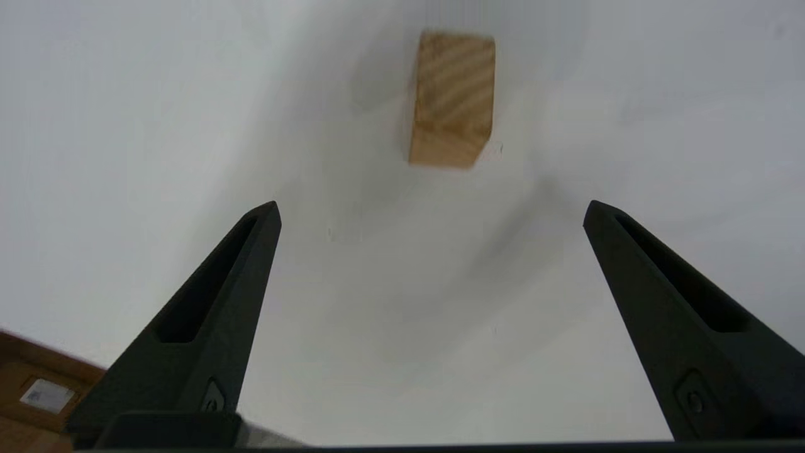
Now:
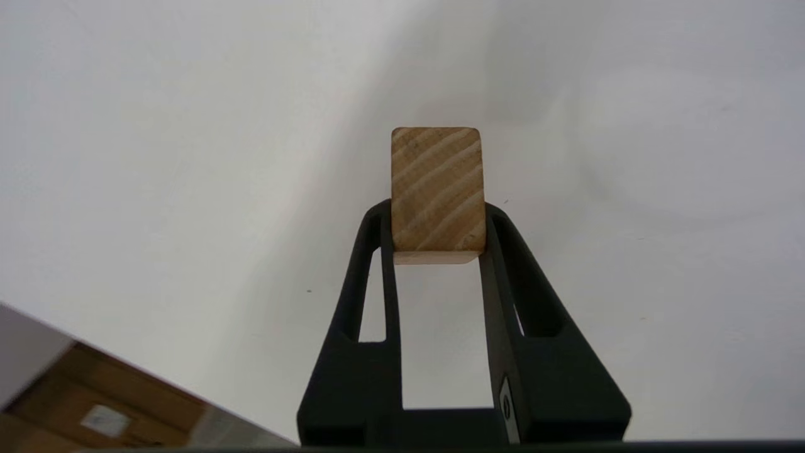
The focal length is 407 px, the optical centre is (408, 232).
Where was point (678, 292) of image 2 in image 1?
[696, 250]
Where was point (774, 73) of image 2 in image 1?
out of view
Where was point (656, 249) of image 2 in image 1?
[680, 199]
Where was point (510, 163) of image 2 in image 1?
[521, 86]
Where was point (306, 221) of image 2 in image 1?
[256, 158]
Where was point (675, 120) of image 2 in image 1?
[733, 32]
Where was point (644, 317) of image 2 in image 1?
hidden
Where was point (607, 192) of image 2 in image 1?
[634, 127]
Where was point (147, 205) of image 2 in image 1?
[34, 133]
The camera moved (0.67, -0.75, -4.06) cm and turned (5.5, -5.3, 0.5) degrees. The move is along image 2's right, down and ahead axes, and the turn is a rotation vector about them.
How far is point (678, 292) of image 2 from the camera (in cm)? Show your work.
Same point in image 1: (696, 250)
Lens distortion: small
Corrected for the turn = (696, 250) rotated by (-5.5, 5.3, -0.5) degrees = (760, 289)
Shift in x = 760 - 678 = 82 px
Pixels from centre = 760 - 408 = 352 px
Depth = (focal length * move right - pixels from centre * move ahead) / shift = (407 * 0.67 - 352 * (-4.06)) / 82 = (272.69 - (-1429.12)) / 82 = 1701.81 / 82 = 20.8 cm
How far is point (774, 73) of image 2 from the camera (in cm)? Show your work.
Same point in image 1: out of view, so can't triangulate
Estimated depth ~ 15.6 cm
